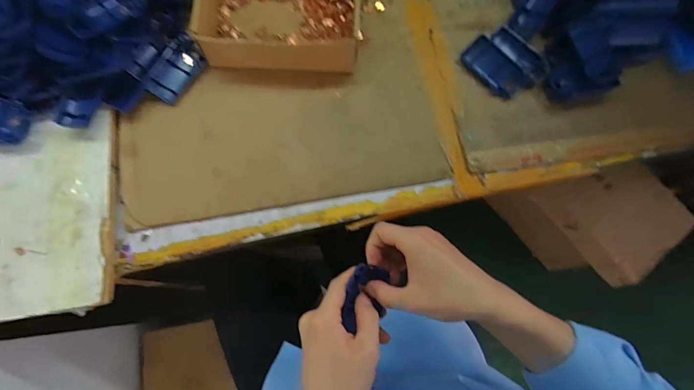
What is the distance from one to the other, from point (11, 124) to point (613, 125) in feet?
2.499

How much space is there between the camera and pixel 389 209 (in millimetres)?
488

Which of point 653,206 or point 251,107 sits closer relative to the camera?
point 251,107

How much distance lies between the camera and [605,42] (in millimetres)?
481

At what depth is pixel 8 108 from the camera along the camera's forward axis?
0.451m

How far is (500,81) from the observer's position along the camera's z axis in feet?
1.653

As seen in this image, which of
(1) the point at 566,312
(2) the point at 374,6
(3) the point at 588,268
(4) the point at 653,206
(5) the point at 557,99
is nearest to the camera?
(5) the point at 557,99

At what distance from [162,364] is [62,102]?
22.59 inches

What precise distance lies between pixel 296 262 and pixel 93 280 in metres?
0.328

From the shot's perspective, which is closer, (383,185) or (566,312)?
(383,185)

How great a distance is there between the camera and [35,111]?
0.465 meters

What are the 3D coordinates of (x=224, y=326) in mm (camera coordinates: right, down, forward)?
(-214, 230, 635)

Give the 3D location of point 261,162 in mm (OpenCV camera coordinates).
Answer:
(-116, -44, 496)

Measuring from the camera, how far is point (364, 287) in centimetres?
36.7

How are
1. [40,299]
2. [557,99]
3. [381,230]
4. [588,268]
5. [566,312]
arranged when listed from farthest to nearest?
1. [566,312]
2. [588,268]
3. [557,99]
4. [40,299]
5. [381,230]

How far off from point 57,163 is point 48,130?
1.78 inches

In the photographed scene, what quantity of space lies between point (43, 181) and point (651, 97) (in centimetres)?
81.2

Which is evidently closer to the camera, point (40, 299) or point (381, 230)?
point (381, 230)

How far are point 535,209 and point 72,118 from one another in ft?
3.724

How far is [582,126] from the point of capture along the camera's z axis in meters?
0.478

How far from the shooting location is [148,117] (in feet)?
1.633

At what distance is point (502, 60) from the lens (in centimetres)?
50.7

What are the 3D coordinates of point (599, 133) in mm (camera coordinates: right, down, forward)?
(324, -79, 471)
